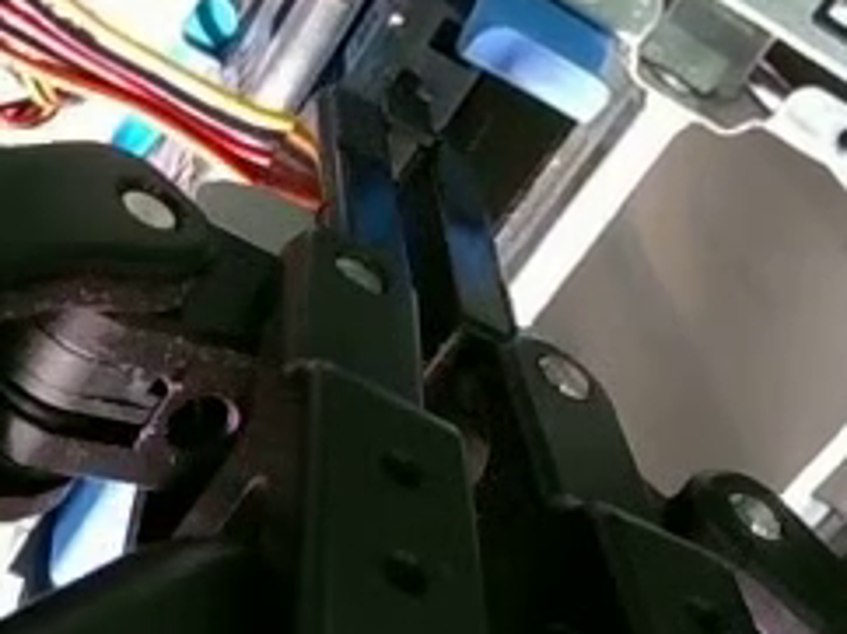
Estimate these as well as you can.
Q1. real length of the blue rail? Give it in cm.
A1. 1.6

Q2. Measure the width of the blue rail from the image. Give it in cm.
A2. 1.0

